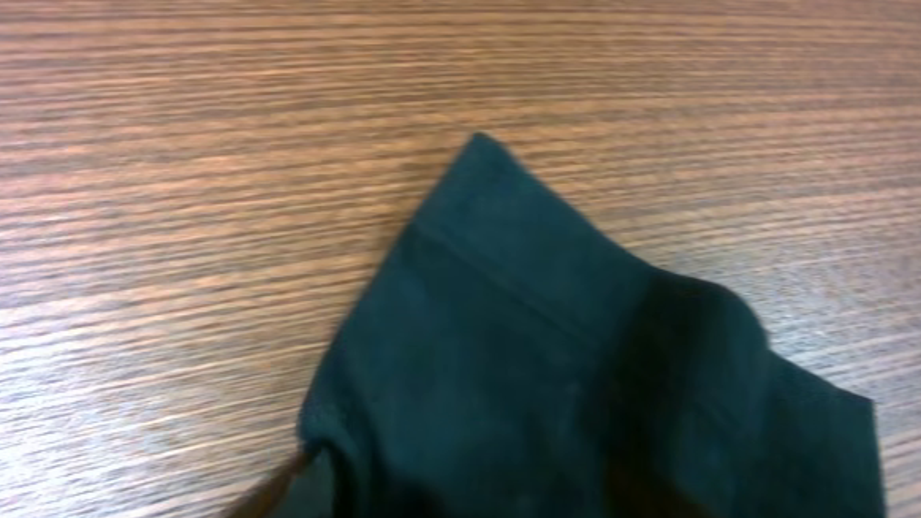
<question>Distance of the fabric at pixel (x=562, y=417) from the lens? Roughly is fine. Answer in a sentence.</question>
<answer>In camera coordinates, the fabric has a depth of 0.11 meters.</answer>
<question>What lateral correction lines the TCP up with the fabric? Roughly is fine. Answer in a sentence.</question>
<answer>The left/right displacement of the fabric relative to the tool tip is 0.02 meters to the right.</answer>
